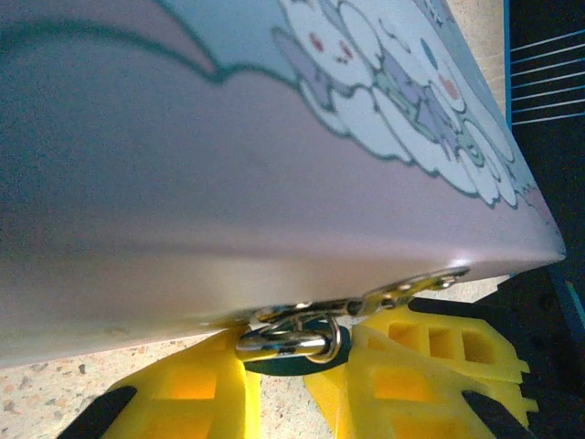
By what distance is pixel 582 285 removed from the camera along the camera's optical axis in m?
0.519

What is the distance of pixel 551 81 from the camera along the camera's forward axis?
512 millimetres

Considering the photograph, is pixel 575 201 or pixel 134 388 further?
pixel 575 201

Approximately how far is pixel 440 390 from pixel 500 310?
3.06 inches

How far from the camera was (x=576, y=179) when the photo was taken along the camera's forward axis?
0.508 metres

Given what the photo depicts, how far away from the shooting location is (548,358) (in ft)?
0.387

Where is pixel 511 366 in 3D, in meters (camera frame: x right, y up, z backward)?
(0.068, -0.046, -0.110)

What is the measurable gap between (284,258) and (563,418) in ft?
0.374

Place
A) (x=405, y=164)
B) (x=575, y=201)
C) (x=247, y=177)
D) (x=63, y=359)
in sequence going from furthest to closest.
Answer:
(x=575, y=201) > (x=63, y=359) > (x=405, y=164) > (x=247, y=177)

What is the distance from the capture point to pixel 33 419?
0.111 meters

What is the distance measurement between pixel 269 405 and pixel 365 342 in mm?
30

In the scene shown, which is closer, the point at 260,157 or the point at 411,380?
the point at 260,157

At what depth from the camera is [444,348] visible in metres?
0.117

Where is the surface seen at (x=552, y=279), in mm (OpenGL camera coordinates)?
(97, -23, -131)

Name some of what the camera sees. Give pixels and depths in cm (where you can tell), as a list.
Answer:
- tin (228, 165): 3.6 cm
- hasp (402, 292)

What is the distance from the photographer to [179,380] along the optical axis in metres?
0.065

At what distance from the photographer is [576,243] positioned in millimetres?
518
